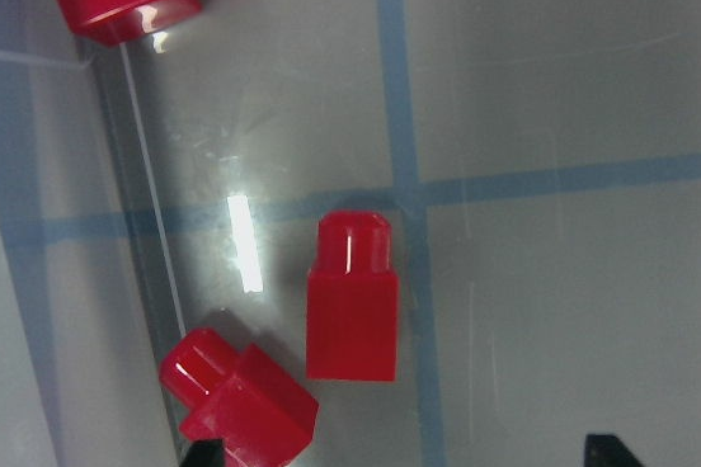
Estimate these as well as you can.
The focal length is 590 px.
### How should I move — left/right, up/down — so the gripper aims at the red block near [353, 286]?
Left: 0.5 inches, up: 1.5 inches

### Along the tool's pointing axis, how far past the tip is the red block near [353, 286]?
1.7 inches

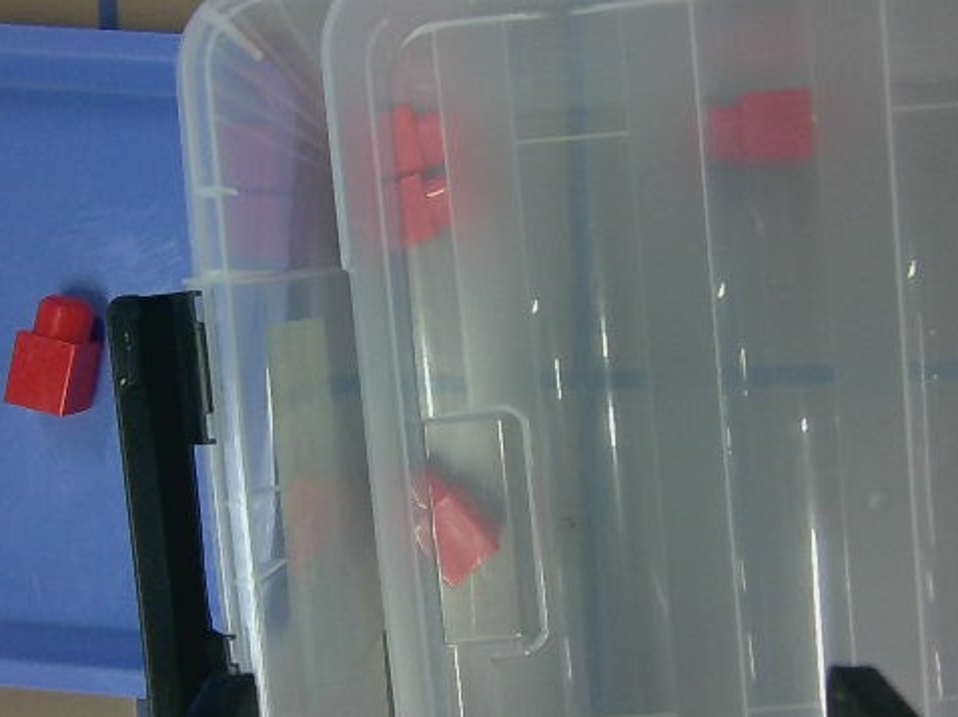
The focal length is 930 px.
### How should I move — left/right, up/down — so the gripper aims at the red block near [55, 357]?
Left: 8.5 inches, up: 0.9 inches

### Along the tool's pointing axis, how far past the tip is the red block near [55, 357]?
11.7 inches

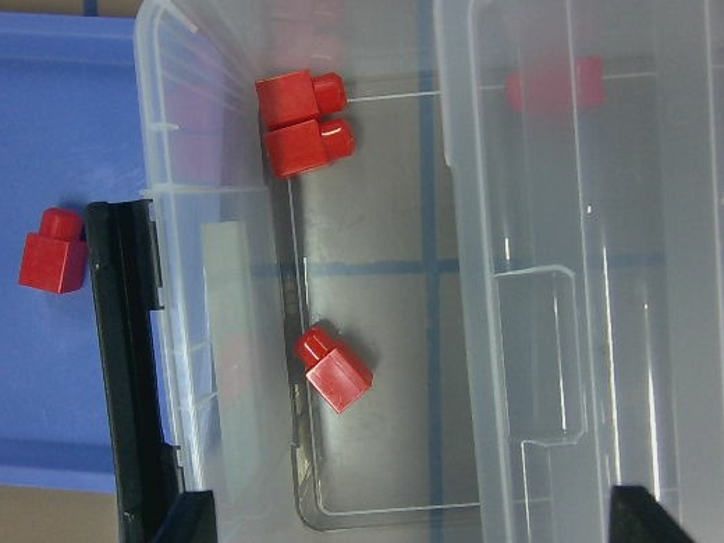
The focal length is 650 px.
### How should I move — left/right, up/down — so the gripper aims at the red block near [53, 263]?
Left: 8.8 inches, up: 1.2 inches

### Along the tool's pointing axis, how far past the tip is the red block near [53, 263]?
11.3 inches

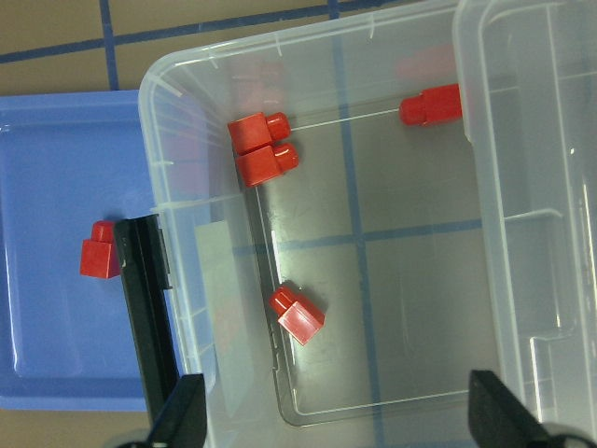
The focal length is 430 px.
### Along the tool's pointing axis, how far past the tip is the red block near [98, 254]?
10.9 inches

